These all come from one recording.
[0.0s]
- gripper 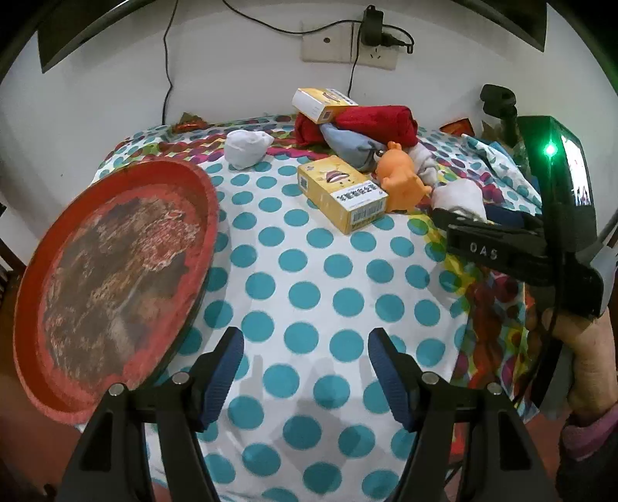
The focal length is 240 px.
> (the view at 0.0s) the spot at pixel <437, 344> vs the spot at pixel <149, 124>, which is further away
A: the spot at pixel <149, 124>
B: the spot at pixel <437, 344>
A: the spot at pixel <149, 124>
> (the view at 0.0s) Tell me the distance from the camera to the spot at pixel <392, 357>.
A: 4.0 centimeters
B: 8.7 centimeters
B: 8.7 centimeters
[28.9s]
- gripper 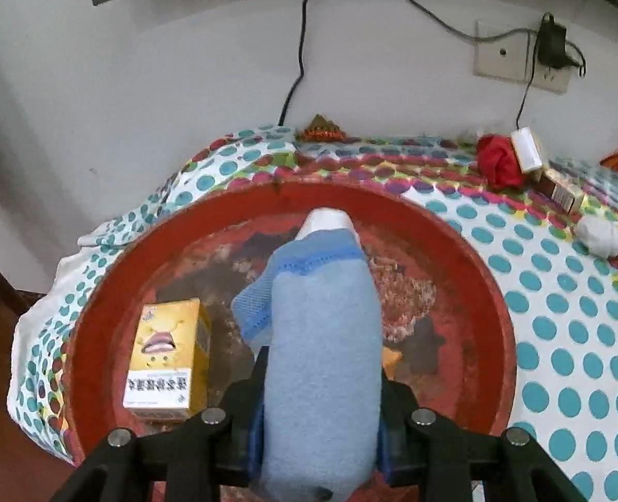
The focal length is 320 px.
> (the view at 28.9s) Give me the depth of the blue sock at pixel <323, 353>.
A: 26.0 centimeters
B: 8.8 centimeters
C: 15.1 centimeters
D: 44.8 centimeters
B: 8.8 centimeters
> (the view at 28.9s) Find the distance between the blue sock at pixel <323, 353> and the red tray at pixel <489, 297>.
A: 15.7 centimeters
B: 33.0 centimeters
A: 15.7 centimeters
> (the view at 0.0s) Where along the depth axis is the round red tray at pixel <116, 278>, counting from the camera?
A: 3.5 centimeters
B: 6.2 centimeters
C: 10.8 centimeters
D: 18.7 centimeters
D: 18.7 centimeters
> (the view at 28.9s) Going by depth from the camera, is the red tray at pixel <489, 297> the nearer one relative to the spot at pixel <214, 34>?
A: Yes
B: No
A: Yes
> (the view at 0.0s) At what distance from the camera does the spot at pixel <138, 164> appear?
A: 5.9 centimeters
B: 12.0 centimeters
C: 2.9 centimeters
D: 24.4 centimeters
D: 24.4 centimeters
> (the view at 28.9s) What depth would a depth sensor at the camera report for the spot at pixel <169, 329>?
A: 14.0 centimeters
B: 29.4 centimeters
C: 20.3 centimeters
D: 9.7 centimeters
C: 20.3 centimeters
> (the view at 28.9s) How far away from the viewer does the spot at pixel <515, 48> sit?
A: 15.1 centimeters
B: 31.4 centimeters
B: 31.4 centimeters
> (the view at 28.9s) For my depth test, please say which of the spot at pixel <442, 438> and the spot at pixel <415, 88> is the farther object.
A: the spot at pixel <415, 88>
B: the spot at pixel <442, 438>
A: the spot at pixel <415, 88>
